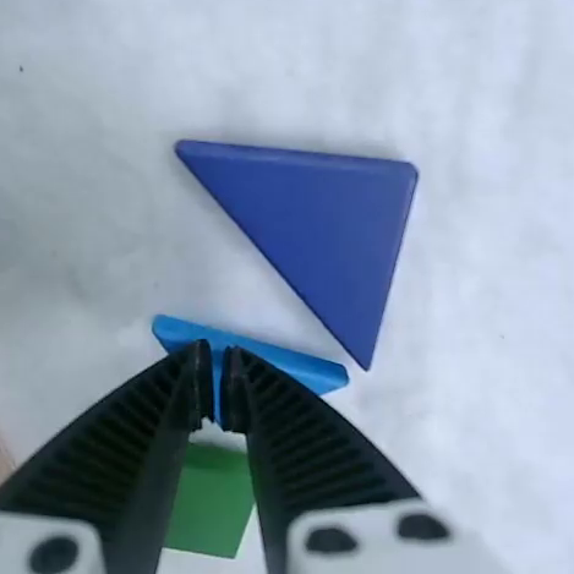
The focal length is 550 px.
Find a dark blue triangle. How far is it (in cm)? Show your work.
Location: (317, 225)
Endpoints: (268, 260), (383, 159)
Span in pixels = √((383 − 268)² + (260 − 159)²) = 153 px
Real span ≈ 2.9 cm
Distance from the camera = focal length × real span ÷ span in pixels = 550 × 2.9 ÷ 153 = 10.4 cm
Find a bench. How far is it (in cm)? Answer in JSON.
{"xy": [446, 60], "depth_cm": 9.9}
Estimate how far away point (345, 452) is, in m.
0.093
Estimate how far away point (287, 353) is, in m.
0.130
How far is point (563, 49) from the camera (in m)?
0.097
